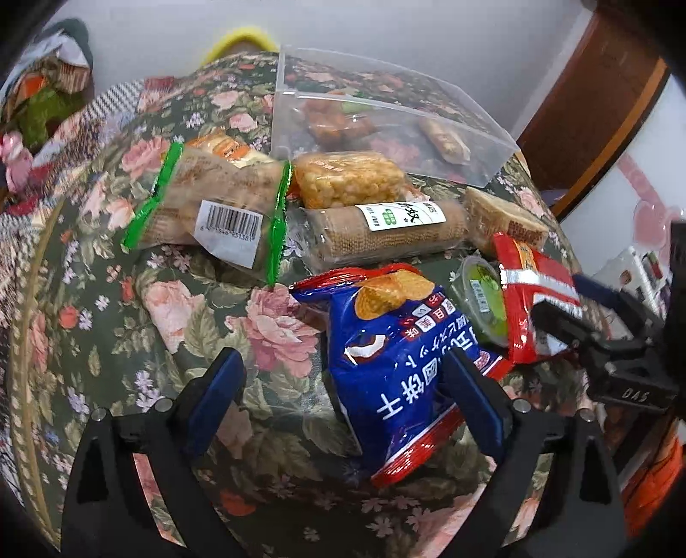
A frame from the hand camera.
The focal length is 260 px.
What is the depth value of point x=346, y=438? 109 mm, roughly.
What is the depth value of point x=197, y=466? 90 mm, roughly.
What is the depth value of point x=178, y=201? 126 mm, roughly.
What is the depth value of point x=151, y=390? 110 mm, roughly.
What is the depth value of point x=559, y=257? 243 mm, roughly.
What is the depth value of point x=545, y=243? 245 mm, roughly.
